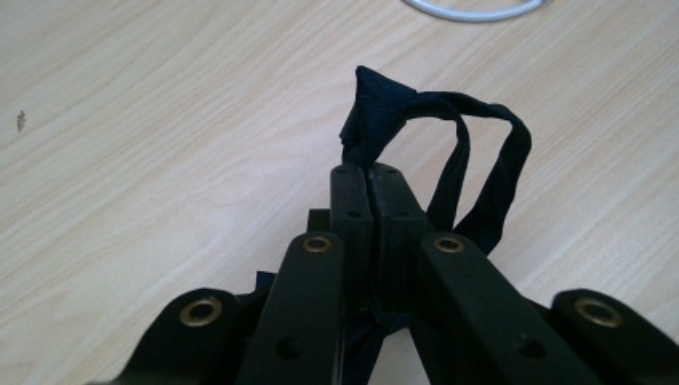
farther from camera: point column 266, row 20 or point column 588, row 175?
point column 266, row 20

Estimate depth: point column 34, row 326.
18.8 centimeters

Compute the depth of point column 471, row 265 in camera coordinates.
7.0 centimeters

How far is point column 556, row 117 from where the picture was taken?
19.6 centimeters

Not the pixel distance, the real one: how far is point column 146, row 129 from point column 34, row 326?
12.5 centimeters

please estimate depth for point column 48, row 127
22.5 centimeters

